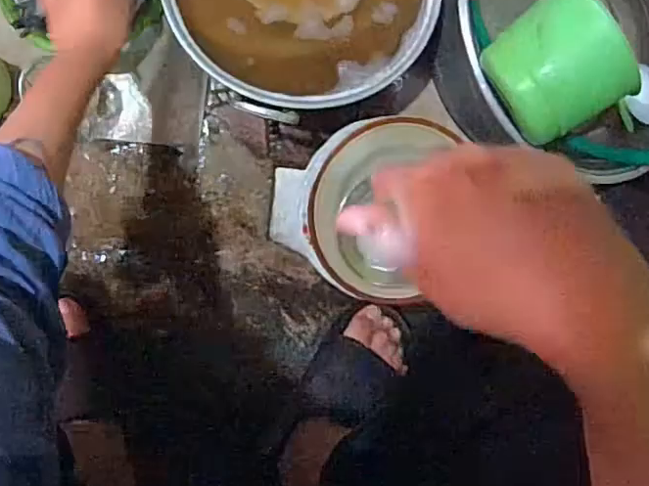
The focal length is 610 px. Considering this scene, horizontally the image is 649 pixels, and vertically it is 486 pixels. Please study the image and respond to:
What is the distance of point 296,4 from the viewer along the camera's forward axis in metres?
0.59

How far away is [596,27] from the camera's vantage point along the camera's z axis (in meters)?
0.48

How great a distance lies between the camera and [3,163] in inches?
13.57

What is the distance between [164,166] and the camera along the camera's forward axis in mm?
758

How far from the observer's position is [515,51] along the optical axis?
52.8cm

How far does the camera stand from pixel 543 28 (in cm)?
50.9
